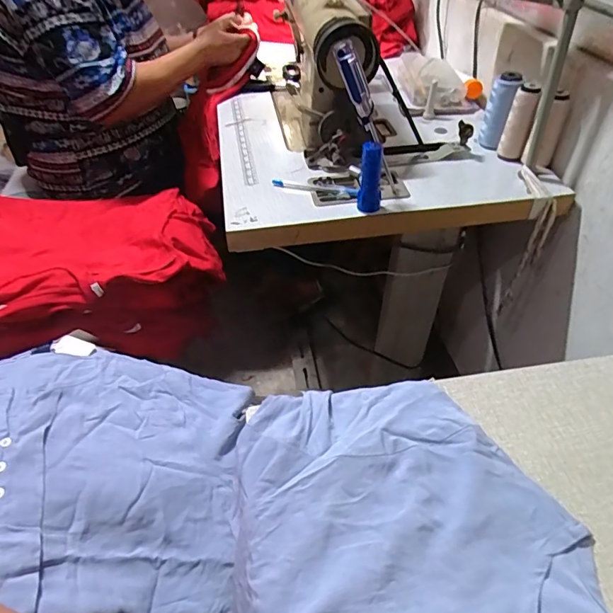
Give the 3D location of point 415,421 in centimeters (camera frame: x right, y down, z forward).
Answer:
(9.8, 10.3, 41.1)

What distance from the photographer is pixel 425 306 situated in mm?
1016

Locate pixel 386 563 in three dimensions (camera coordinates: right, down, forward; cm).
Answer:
(5.7, 18.2, 32.7)

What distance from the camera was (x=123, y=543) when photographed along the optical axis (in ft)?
1.589

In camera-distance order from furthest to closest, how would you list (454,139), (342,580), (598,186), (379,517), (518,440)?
(454,139) > (598,186) > (518,440) > (379,517) > (342,580)

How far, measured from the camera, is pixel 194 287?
850 mm

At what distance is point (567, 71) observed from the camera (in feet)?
2.270

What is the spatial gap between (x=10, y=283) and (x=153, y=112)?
0.478 meters

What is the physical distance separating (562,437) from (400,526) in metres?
0.177

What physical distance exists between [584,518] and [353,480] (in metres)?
0.181

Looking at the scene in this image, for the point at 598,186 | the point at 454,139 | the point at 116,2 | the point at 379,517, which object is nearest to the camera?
the point at 379,517

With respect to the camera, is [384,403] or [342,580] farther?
[384,403]

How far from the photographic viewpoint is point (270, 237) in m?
0.667

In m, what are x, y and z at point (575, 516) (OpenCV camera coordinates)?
(0.210, 0.164, 0.359)

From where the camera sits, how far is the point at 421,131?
880mm

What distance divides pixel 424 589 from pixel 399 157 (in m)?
0.660

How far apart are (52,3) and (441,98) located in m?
0.712

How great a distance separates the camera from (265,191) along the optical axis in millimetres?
725

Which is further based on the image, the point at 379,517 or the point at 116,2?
the point at 116,2

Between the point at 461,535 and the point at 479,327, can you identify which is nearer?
the point at 461,535

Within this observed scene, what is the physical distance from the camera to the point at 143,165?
39.27 inches

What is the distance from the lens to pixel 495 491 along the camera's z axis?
0.362 m

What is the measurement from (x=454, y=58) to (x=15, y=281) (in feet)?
3.358
